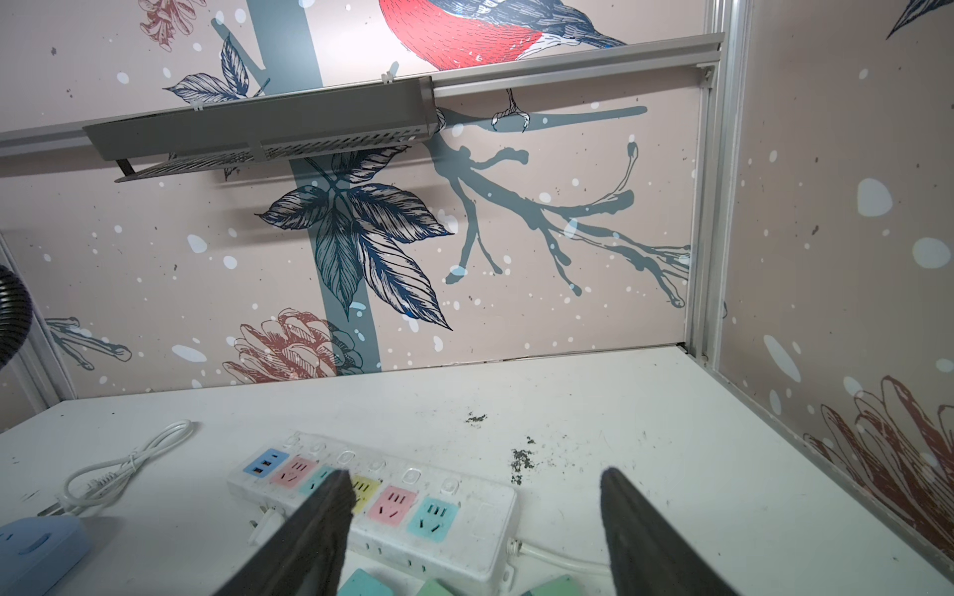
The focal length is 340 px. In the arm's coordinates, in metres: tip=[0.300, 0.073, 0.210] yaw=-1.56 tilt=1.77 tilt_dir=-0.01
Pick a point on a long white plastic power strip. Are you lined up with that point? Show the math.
Long white plastic power strip: at (485, 516)
Spot straight below the gripper: below the picture
Gap right in the picture ~ -0.004 m
Gap up in the picture ~ 0.145 m
Picture right, in the arm's axes = (cos(yaw), sin(yaw)) = (cos(-1.56), sin(-1.56)) = (0.011, -1.000)
Picture up, in the arm's axes = (-sin(yaw), cos(yaw)) = (1.000, 0.011)
Move = gap right * picture right + gap up * picture up = -0.004 * (0.011, -1.000) + 0.145 * (1.000, 0.011) = (0.145, 0.006) m
Target = tip + move = (0.300, 0.073) + (0.145, 0.006) = (0.445, 0.079) m
Length of the move = sqrt(0.145**2 + 0.006**2) = 0.145 m
Lined up (within 0.02 m)? 0.145 >= 0.02, so no
